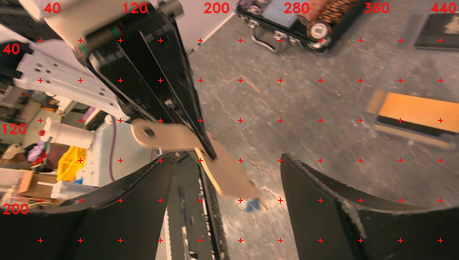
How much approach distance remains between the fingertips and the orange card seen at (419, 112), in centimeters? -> It's 12.6 centimeters.
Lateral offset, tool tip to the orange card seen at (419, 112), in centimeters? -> Best guess: 24.8 centimeters right.
